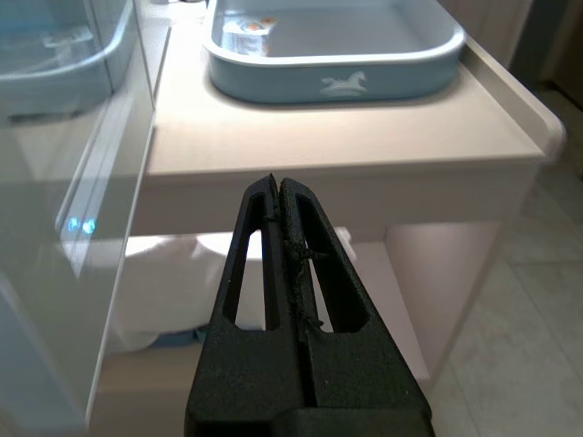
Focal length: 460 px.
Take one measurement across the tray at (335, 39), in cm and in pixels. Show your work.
Actual size ≈ 33.3 cm
Endpoints: (204, 46), (464, 33)
Size in the image = √((464 − 204)² + (46 − 33)²) = 260 px
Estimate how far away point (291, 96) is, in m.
0.570
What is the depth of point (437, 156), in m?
0.484
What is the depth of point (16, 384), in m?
0.218
